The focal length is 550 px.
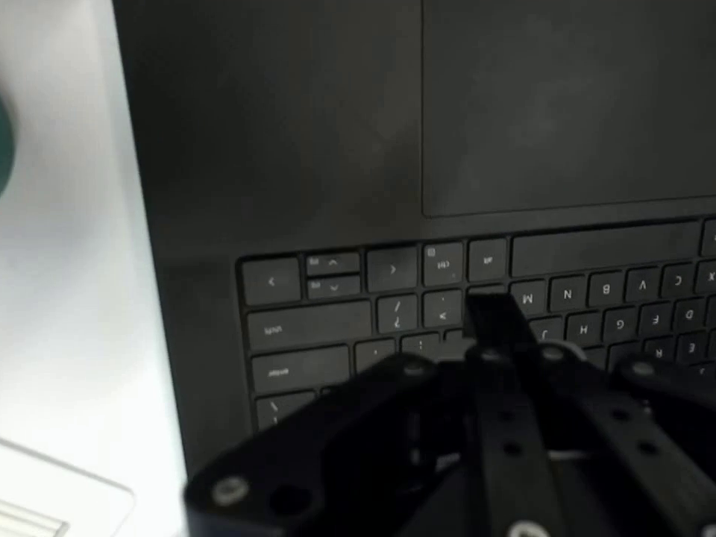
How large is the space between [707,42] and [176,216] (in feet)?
0.707

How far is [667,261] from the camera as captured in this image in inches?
9.42

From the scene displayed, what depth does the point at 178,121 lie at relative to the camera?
0.180m

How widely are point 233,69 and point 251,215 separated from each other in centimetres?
4.8

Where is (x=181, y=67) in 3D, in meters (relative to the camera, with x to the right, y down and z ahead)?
(-0.055, -0.063, 0.175)

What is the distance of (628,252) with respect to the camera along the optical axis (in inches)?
9.16

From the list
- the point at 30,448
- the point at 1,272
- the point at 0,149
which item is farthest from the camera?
the point at 30,448

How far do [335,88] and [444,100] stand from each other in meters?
0.040

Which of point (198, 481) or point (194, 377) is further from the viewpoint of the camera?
point (194, 377)

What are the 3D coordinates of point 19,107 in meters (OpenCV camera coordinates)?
(-0.105, -0.050, 0.176)

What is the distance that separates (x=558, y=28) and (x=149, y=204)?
0.158 m

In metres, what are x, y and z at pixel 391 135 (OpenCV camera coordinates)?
(0.012, -0.048, 0.196)

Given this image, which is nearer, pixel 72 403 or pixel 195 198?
pixel 195 198

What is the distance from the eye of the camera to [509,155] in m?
0.208

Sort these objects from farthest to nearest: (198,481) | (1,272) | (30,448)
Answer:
(30,448) → (1,272) → (198,481)

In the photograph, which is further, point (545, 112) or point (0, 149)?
point (545, 112)

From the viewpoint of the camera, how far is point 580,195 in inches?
8.66

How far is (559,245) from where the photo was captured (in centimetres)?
22.4

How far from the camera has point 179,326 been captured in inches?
7.85

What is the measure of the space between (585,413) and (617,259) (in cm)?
15.7

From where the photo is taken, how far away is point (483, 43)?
0.193m

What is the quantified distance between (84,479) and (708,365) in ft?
0.935

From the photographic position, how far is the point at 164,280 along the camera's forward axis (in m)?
0.194
